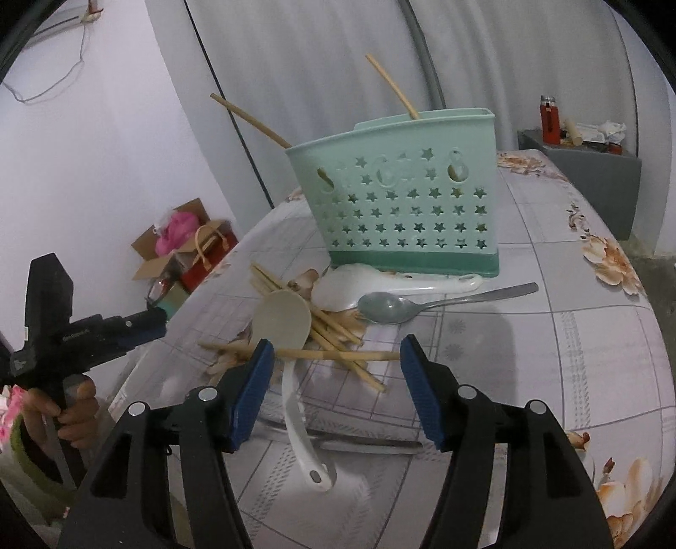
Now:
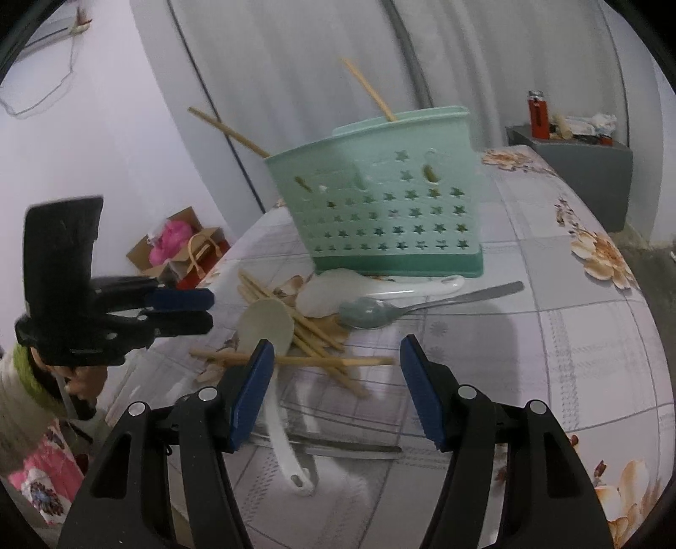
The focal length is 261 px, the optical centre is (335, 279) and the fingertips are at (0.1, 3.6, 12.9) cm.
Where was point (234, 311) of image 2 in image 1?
[246, 303]
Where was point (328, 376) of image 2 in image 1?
[346, 371]
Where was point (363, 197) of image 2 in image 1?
[385, 192]
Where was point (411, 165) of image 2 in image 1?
[436, 163]
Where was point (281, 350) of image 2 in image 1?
[297, 343]
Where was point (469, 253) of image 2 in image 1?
[486, 253]
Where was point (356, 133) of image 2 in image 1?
[381, 128]
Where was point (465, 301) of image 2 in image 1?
[482, 300]
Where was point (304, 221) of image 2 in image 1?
[323, 214]
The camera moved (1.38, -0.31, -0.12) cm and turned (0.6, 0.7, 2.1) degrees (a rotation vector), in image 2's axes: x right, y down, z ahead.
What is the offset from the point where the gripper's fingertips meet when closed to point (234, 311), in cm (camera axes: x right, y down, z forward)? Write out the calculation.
Same point in image 1: (246, 303)
Lens distortion: small
Without the rotation = (246, 303) rotated by (-0.6, -0.7, -2.1) degrees = (243, 309)
Disparity in x = 243 − 234 = 9 px, too small to triangulate
Depth by eye ≈ 29.8 cm
Right of the camera ≈ -12.3 cm
Down from the camera ≈ 3.9 cm
From the fingertips = (right, down, depth) − fingertips = (-12.3, 3.9, 29.8) − (0.1, 3.6, 12.9) = (-12.4, 0.3, 16.9) cm
Would closing now pinch that exact spot? no
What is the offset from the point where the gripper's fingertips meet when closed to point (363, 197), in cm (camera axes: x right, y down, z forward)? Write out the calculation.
Same point in image 1: (385, 192)
Lens distortion: too large to triangulate
Depth by eye ≈ 20.9 cm
Right of the camera ≈ 2.3 cm
Down from the camera ≈ -6.9 cm
From the fingertips = (right, down, depth) − fingertips = (2.3, -6.9, 20.9) − (0.1, 3.6, 12.9) = (2.2, -10.5, 8.0) cm
Would closing now pinch that exact spot? no
